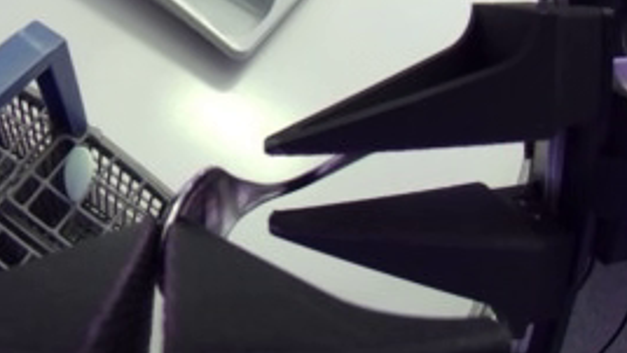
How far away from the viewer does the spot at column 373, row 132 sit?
13 centimetres
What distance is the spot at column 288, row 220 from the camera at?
14 centimetres
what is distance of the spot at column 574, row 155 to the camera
14 centimetres
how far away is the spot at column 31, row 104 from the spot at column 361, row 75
32 centimetres
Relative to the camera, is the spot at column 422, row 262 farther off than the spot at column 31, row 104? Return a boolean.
false
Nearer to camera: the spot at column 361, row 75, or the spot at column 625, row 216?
the spot at column 625, row 216
